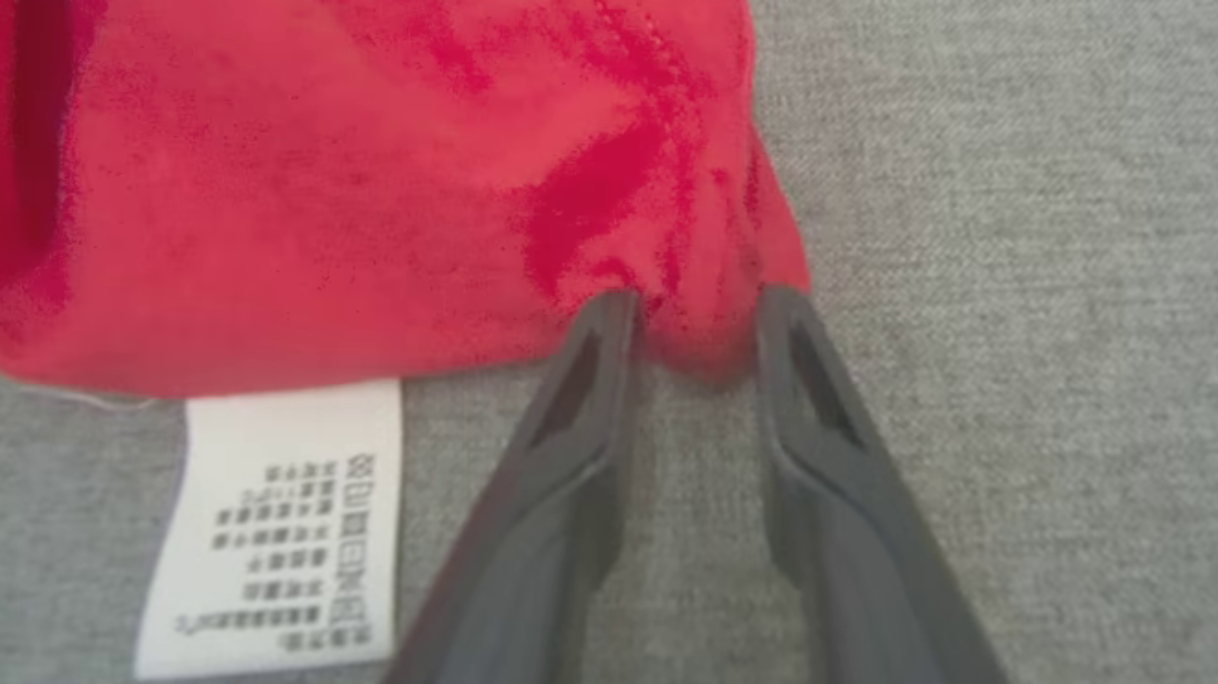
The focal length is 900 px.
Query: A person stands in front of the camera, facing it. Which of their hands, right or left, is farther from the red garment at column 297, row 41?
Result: Left
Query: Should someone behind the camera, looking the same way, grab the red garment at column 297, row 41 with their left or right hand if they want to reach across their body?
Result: Right
